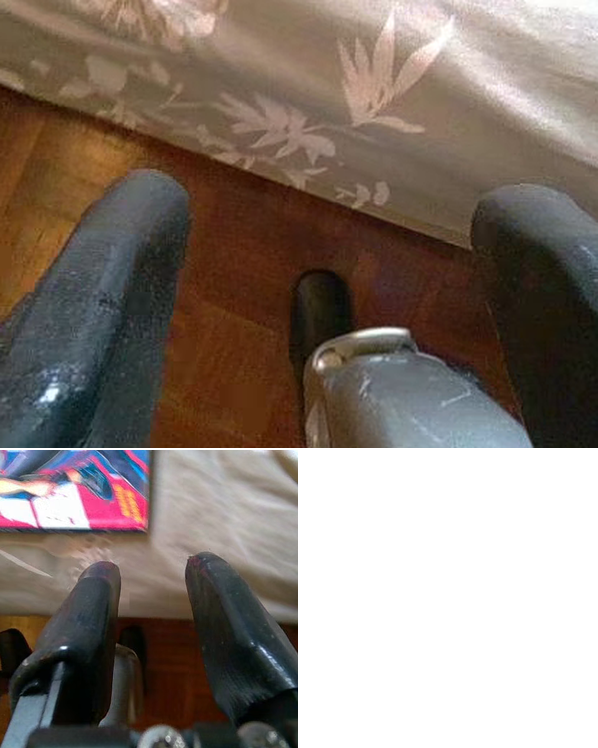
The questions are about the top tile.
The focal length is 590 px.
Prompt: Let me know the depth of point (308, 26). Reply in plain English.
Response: Around 26.9 cm.

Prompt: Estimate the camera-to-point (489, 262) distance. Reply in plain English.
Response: I'd estimate 10.1 cm.

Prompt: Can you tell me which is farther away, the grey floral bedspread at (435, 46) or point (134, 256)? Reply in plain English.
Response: The grey floral bedspread at (435, 46).

